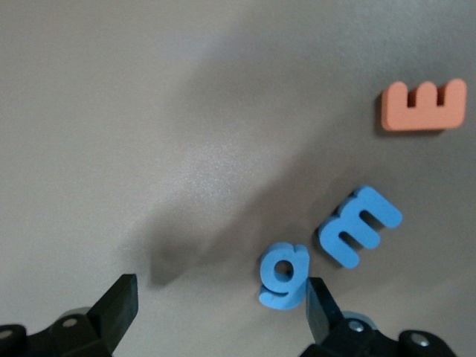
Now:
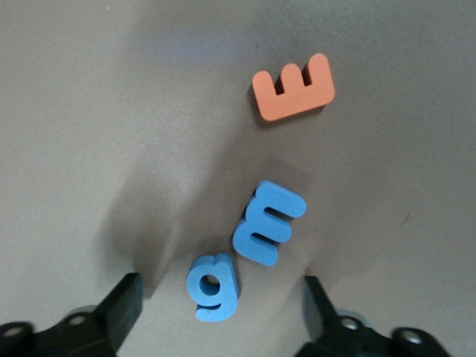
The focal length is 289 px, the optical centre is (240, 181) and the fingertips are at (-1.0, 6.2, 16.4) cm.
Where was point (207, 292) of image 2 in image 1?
[278, 277]
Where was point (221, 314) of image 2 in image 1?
[284, 303]
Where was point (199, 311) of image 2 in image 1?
[264, 294]
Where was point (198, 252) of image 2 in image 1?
[279, 236]
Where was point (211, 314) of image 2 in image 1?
[275, 300]
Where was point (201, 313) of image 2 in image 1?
[265, 297]
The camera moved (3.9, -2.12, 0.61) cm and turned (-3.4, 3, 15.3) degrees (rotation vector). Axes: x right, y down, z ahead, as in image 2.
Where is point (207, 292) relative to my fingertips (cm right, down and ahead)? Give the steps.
In image 1: (278, 277)
Lens distortion: small
Without the rotation = (278, 277) rotated by (3.4, -3, -15.3) degrees = (283, 247)
Parallax in x = 283 - 207 = 76 px
Pixels from centre = 283 - 240 = 43 px
Depth = (focal length * move right - pixels from centre * move ahead) / parallax = (289 * 3.9 - 43 * 0.61) / 76 = (1127.1 - 26.23) / 76 = 1100.87 / 76 = 14.5 cm
Right of the camera = (x - centre x) * depth / focal length = (207 - 240) * 14.5 / 289 = -1.7 cm
Down from the camera = (y - centre y) * depth / focal length = (292 - 181) * 14.5 / 289 = 5.6 cm
Offset = (right, down, depth) - fingertips = (-1.7, 5.6, 14.5) - (-1.0, 6.2, 16.4) = (-0.7, -0.6, -1.9) cm
Would closing now pinch that exact spot? yes
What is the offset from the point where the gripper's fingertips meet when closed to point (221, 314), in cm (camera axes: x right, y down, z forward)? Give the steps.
In image 1: (284, 303)
Lens distortion: small
Without the rotation = (284, 303) rotated by (3.4, -3, -15.3) degrees = (295, 269)
Parallax in x = 295 - 221 = 74 px
Pixels from centre = 295 - 240 = 55 px
Depth = (focal length * move right - pixels from centre * move ahead) / parallax = (289 * 3.9 - 55 * 0.61) / 74 = (1127.1 - 33.55) / 74 = 1093.55 / 74 = 14.8 cm
Right of the camera = (x - centre x) * depth / focal length = (221 - 240) * 14.8 / 289 = -1.0 cm
Down from the camera = (y - centre y) * depth / focal length = (314 - 181) * 14.8 / 289 = 6.8 cm
Offset = (right, down, depth) - fingertips = (-1.0, 6.8, 14.8) - (-1.0, 6.2, 16.4) = (0.0, 0.6, -1.6) cm
Would closing now pinch that exact spot? yes
